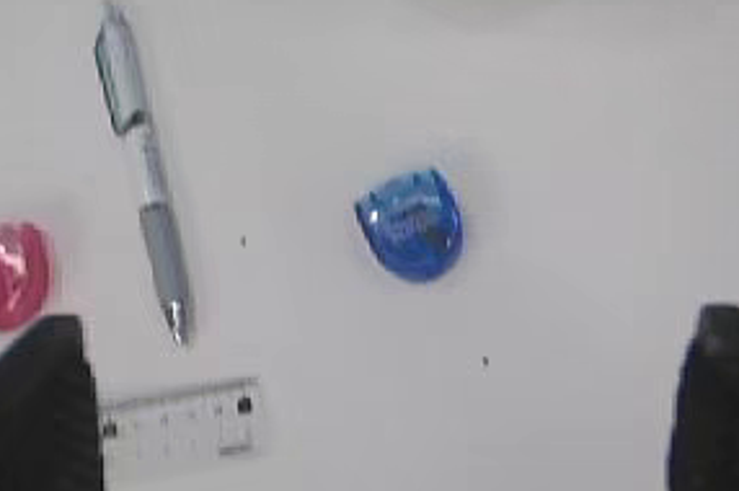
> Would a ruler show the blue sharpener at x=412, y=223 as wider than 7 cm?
No
